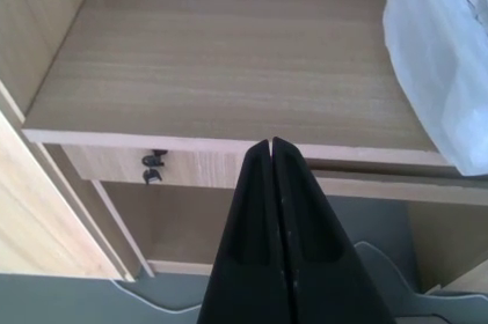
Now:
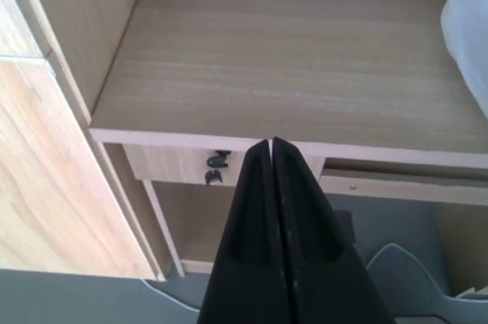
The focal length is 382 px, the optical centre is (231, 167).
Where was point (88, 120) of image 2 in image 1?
[22, 121]
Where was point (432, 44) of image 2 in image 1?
[373, 41]
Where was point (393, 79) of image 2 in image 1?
[330, 76]
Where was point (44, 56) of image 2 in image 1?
out of view
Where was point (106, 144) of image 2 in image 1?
[45, 144]
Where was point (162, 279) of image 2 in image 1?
[131, 280]
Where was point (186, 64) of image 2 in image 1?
[124, 64]
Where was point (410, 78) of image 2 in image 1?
[347, 75]
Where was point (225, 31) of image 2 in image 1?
[167, 31]
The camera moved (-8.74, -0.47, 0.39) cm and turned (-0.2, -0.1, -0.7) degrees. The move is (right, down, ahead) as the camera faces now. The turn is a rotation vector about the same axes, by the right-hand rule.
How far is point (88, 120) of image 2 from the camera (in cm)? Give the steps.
In image 1: (22, 121)
Lens distortion: small
Without the rotation = (22, 121) rotated by (0.2, 0.1, 0.7) degrees = (23, 117)
Disparity in x = 23 - 88 = -65 px
Pixels from centre = 23 - 231 = -208 px
Depth = (focal length × move right - pixels from centre × move ahead) / disparity = (382 × (-8.74) - (-208) × 0.39) / (-65) = (-3338.68 - (-81.12)) / (-65) = -3257.56 / (-65) = 50.1 cm
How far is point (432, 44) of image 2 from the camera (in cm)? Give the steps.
In image 1: (373, 41)
Lens distortion: small
Without the rotation = (373, 41) rotated by (0.2, 0.1, 0.7) degrees = (375, 41)
Disparity in x = 375 - 432 = -57 px
Pixels from centre = 375 - 231 = 144 px
Depth = (focal length × move right - pixels from centre × move ahead) / disparity = (382 × (-8.74) - 144 × 0.39) / (-57) = (-3338.68 - 56.16) / (-57) = -3394.84 / (-57) = 59.6 cm
